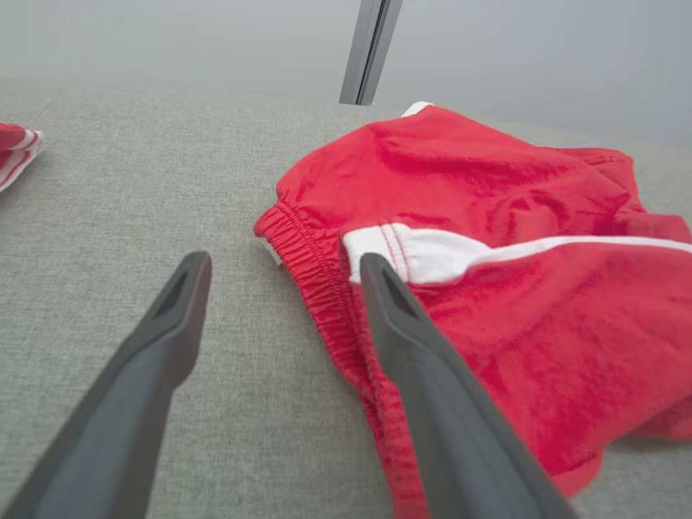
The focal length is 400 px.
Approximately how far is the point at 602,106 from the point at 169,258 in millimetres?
855

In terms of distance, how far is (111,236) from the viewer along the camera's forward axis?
0.613 ft

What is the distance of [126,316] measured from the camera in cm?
16.0

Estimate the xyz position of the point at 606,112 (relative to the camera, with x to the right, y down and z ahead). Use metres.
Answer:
(0.489, -0.277, 0.774)

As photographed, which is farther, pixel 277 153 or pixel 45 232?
pixel 277 153

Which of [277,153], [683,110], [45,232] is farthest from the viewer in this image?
[683,110]

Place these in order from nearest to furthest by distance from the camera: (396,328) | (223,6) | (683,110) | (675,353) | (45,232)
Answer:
(396,328), (675,353), (45,232), (223,6), (683,110)

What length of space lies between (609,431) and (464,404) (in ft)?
0.342

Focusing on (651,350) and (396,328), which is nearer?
(396,328)

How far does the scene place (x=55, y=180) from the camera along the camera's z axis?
0.684ft

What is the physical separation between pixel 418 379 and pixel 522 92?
2.590 ft

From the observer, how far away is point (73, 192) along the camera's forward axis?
203 millimetres

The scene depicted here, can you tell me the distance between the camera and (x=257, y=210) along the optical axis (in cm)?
22.2

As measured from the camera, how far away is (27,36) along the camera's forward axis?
52.2 cm

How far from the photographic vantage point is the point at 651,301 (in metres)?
0.150

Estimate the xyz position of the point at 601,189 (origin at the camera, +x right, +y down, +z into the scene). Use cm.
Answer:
(15.2, -4.2, 25.0)

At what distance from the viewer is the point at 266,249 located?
0.659ft

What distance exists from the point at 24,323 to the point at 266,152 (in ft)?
0.584

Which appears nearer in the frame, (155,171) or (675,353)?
(675,353)

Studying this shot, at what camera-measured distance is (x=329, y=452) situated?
0.145 metres

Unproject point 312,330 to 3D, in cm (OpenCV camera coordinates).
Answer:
(-1.4, 3.1, 17.4)

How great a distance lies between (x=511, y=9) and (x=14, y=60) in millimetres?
794

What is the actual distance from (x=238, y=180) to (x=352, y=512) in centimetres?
18.2
